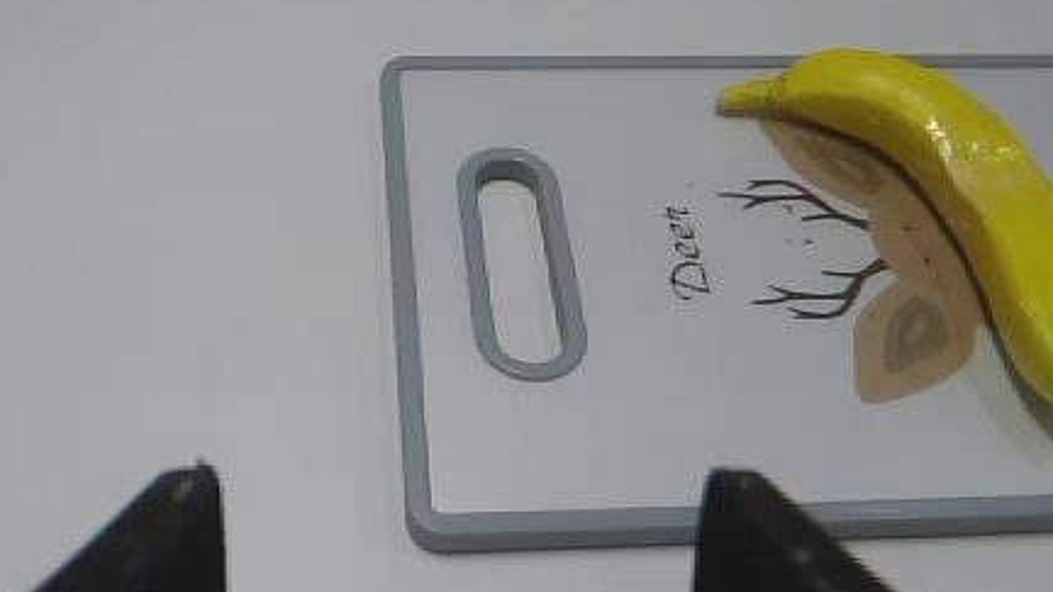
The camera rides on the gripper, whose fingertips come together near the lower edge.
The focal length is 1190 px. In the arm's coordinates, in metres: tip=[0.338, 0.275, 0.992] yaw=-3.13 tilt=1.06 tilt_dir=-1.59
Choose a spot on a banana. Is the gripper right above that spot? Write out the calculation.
Banana: at (968, 193)
Going straight down, the gripper lands: below the image
Gap right in the image ≈ 0.206 m
Gap up in the image ≈ 0.249 m
Image right, in the arm's axes = (cos(yaw), sin(yaw)) = (cos(-3.13), sin(-3.13)) = (-1.000, -0.012)
Image up, in the arm's axes = (-sin(yaw), cos(yaw)) = (0.012, -1.000)
Move = gap right * image right + gap up * image up = 0.206 * (-1.000, -0.012) + 0.249 * (0.012, -1.000) = (-0.203, -0.251) m
New position = tip + move = (0.338, 0.275) + (-0.203, -0.251) = (0.135, 0.024) m
Length of the move = sqrt((-0.203)^2 + (-0.251)^2) = 0.323 m
Lined up (within 0.02 m)? 0.323 >= 0.02, so no
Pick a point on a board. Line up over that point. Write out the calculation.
Board: at (432, 305)
Going straight down, the gripper lands: below the image
Gap right in the image ≈ 0.010 m
Gap up in the image ≈ 0.207 m
Image right, in the arm's axes = (cos(yaw), sin(yaw)) = (cos(-3.13), sin(-3.13)) = (-1.000, -0.012)
Image up, in the arm's axes = (-sin(yaw), cos(yaw)) = (0.012, -1.000)
Move = gap right * image right + gap up * image up = 0.010 * (-1.000, -0.012) + 0.207 * (0.012, -1.000) = (-0.008, -0.207) m
New position = tip + move = (0.338, 0.275) + (-0.008, -0.207) = (0.330, 0.068) m
Length of the move = sqrt((-0.008)^2 + (-0.207)^2) = 0.207 m
Lined up before moving (within 0.02 m)? 0.207 >= 0.02, so no
